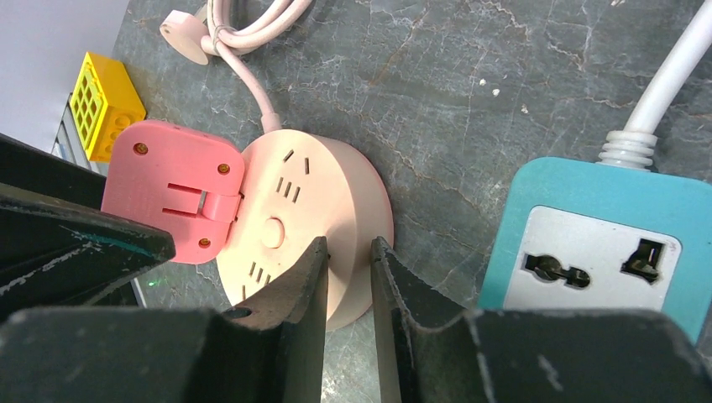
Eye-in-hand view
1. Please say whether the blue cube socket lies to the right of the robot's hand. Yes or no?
yes
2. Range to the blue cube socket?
about 9.6 centimeters
